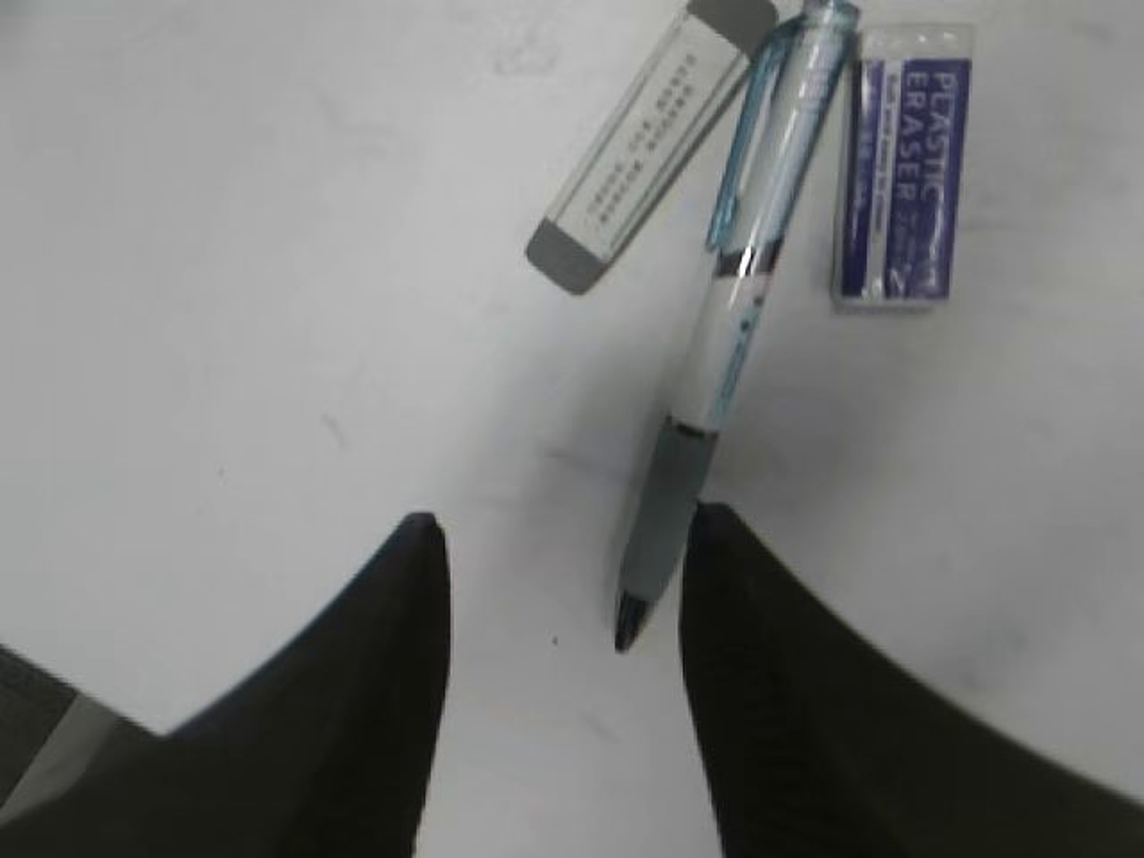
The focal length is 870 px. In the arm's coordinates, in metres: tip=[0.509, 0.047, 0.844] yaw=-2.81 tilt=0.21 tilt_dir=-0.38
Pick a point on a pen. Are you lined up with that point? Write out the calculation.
Pen: pixel (742, 322)
Going straight down, the gripper lands at: (613, 419)
Gap right in the picture: about 0.026 m
Gap up in the picture: about 0.023 m
Picture right, in the arm's axes = (cos(yaw), sin(yaw)) = (cos(-2.81), sin(-2.81)) = (-0.946, -0.326)
Picture up, in the arm's axes = (-sin(yaw), cos(yaw)) = (0.326, -0.946)
Move = gap right * picture right + gap up * picture up = 0.026 * (-0.946, -0.326) + 0.023 * (0.326, -0.946) = (-0.017, -0.030) m
Target = tip + move = (0.509, 0.047) + (-0.017, -0.030) = (0.492, 0.017) m
Distance to move = sqrt((-0.017)^2 + (-0.030)^2) = 0.034 m
Lined up (within 0.02 m)? 0.034 >= 0.02, so no
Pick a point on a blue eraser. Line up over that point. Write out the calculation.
Blue eraser: pixel (907, 170)
Going straight down, the gripper lands at: (613, 419)
Gap right in the picture: about 0.054 m
Gap up in the picture: about 0.052 m
Picture right, in the arm's axes = (cos(yaw), sin(yaw)) = (cos(-2.81), sin(-2.81)) = (-0.946, -0.326)
Picture up, in the arm's axes = (-sin(yaw), cos(yaw)) = (0.326, -0.946)
Move = gap right * picture right + gap up * picture up = 0.054 * (-0.946, -0.326) + 0.052 * (0.326, -0.946) = (-0.034, -0.067) m
Target = tip + move = (0.509, 0.047) + (-0.034, -0.067) = (0.475, -0.020) m
Distance to move = sqrt((-0.034)^2 + (-0.067)^2) = 0.075 m
Lined up before the move (within 0.02 m)? 0.075 >= 0.02, so no
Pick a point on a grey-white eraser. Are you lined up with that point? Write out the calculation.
Grey-white eraser: pixel (642, 151)
Going straight down, the gripper lands at: (613, 419)
Gap right in the picture: about 0.005 m
Gap up in the picture: about 0.055 m
Picture right, in the arm's axes = (cos(yaw), sin(yaw)) = (cos(-2.81), sin(-2.81)) = (-0.946, -0.326)
Picture up, in the arm's axes = (-sin(yaw), cos(yaw)) = (0.326, -0.946)
Move = gap right * picture right + gap up * picture up = 0.005 * (-0.946, -0.326) + 0.055 * (0.326, -0.946) = (0.013, -0.054) m
Target = tip + move = (0.509, 0.047) + (0.013, -0.054) = (0.522, -0.007) m
Distance to move = sqrt(0.013^2 + (-0.054)^2) = 0.056 m
Lined up (within 0.02 m)? 0.056 >= 0.02, so no
